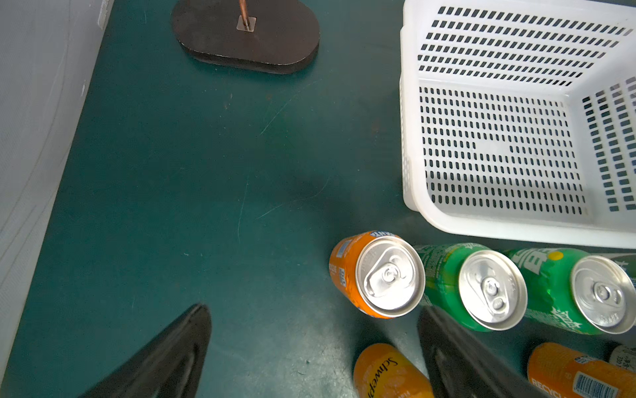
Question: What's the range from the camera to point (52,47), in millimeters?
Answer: 300 millimeters

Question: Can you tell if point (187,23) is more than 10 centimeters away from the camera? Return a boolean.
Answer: True

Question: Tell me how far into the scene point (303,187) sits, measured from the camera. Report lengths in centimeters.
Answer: 29.7 centimeters

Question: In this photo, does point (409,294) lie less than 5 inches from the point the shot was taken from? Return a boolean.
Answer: False

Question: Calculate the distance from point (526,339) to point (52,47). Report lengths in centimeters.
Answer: 70.9 centimeters

